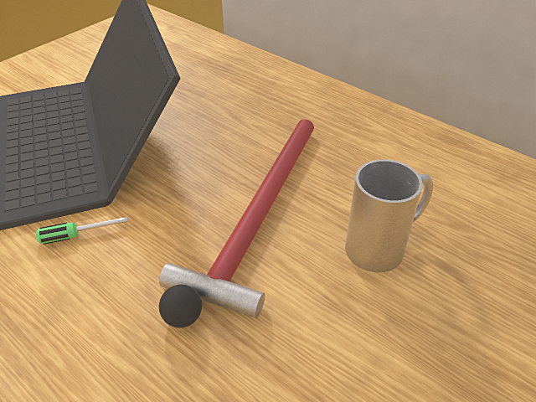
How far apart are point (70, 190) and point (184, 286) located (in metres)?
0.242

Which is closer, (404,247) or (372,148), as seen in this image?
(404,247)

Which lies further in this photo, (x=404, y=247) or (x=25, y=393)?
(x=404, y=247)

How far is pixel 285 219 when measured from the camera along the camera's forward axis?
641 millimetres

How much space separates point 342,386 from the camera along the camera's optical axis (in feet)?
1.582

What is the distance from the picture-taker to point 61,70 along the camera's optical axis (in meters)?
0.908

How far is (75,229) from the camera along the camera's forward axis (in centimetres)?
60.9

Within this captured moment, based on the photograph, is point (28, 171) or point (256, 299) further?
point (28, 171)

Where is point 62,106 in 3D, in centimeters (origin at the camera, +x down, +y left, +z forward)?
(-14.5, 31.6, 80.1)

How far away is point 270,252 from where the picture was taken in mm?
602

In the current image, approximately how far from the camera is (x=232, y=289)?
53.1cm

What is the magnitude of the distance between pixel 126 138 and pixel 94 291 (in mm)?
193

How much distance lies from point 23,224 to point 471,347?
52.3 cm

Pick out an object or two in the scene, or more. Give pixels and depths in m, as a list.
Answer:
- mug (383,219): 0.523 m
- ball (180,306): 0.501 m

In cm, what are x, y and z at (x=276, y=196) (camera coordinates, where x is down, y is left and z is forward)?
(-0.6, -1.1, 65.8)

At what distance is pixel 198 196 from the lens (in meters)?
0.672

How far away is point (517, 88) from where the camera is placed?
934 millimetres

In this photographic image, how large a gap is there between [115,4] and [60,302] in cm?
257.7
